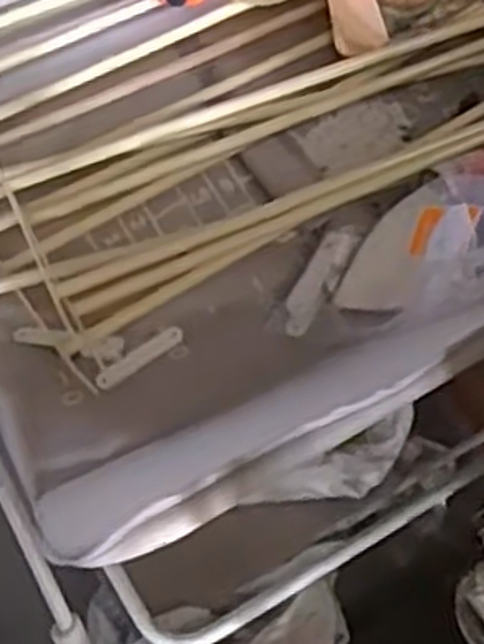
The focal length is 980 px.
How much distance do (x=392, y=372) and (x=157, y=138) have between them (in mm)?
403

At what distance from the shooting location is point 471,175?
0.93 meters

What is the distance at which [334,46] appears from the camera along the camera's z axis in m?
1.09

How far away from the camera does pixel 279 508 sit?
1.46 meters

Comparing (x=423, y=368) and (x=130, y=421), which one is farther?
(x=130, y=421)

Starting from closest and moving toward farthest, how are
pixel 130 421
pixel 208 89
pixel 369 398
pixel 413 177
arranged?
pixel 369 398 < pixel 130 421 < pixel 413 177 < pixel 208 89

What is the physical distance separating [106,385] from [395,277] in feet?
0.93

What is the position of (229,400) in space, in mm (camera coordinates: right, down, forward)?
(-11, 67, 852)

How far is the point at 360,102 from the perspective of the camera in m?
1.07

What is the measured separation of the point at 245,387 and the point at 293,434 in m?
0.20

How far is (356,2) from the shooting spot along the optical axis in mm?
996

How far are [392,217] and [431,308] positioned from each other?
5.78 inches

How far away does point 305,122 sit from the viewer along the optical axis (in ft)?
3.41

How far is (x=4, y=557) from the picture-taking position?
91.12 inches

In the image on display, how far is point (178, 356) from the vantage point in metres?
0.90

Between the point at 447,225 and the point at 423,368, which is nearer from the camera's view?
the point at 423,368

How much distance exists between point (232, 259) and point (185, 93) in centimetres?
25.0

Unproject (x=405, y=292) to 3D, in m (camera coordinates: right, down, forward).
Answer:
(0.148, -0.028, 0.879)

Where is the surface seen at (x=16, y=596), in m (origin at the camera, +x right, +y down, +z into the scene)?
(-0.508, 0.617, 2.240)

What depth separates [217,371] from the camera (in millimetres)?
882

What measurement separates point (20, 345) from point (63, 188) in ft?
0.52

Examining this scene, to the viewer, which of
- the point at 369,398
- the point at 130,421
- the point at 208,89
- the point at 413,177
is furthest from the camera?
the point at 208,89

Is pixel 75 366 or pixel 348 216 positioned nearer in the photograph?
pixel 75 366
